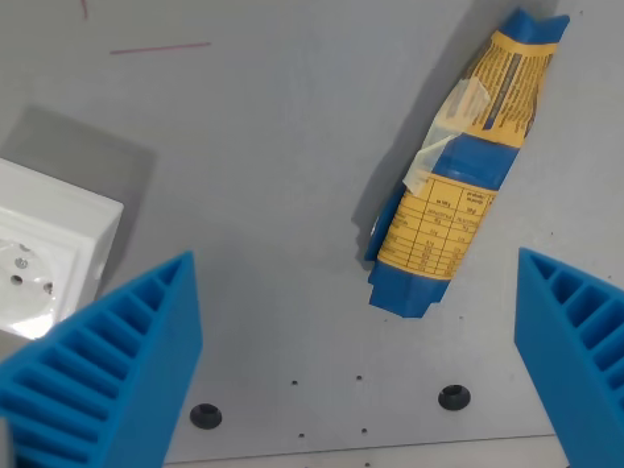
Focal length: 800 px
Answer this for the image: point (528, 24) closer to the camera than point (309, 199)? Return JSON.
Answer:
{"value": true}
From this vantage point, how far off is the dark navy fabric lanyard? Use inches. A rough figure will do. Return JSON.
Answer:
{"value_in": null}
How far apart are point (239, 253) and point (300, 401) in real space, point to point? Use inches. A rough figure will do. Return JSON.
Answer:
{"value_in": 4}
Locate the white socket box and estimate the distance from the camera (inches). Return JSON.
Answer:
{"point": [23, 248], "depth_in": 15}
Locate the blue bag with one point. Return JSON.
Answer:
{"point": [467, 164]}
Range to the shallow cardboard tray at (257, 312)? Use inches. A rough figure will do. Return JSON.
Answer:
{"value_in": null}
